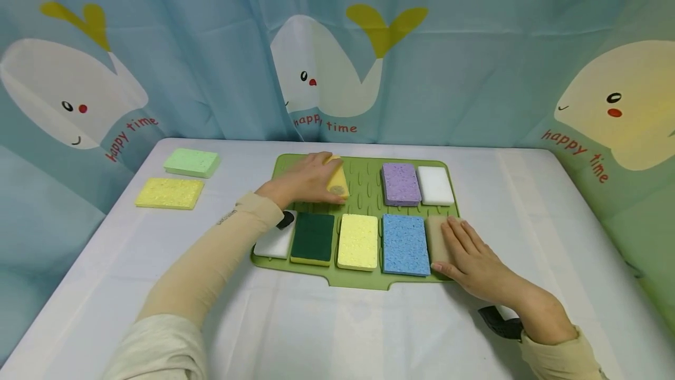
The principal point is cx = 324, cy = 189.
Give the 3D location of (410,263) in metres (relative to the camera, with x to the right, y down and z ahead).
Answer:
(0.146, 0.140, 0.427)

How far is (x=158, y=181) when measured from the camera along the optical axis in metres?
0.554

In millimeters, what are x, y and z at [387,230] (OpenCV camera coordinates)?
(118, 85, 467)

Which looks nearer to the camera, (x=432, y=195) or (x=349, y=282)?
(x=349, y=282)

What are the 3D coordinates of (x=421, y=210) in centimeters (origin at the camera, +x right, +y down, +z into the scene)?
(19.8, 4.6, 51.2)

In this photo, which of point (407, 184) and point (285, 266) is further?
point (407, 184)

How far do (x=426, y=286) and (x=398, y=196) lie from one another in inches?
7.34

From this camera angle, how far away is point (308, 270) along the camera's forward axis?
17.57 inches

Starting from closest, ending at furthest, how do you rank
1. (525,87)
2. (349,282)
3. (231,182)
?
1. (349,282)
2. (525,87)
3. (231,182)

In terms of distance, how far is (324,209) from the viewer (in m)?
0.520

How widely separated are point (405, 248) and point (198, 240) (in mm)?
330

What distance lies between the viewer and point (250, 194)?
36.6 centimetres

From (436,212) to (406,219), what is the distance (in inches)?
3.11

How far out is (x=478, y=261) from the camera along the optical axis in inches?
14.82

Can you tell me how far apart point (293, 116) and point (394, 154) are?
0.263 meters

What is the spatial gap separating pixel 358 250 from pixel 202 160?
420mm

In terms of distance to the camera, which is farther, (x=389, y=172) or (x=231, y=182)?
(x=231, y=182)

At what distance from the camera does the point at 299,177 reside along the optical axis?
41.2 cm

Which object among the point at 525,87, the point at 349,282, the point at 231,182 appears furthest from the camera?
the point at 231,182

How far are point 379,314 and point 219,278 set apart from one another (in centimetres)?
26.3

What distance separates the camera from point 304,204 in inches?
20.76

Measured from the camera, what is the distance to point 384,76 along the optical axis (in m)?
0.470

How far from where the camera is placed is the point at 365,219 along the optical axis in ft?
1.548
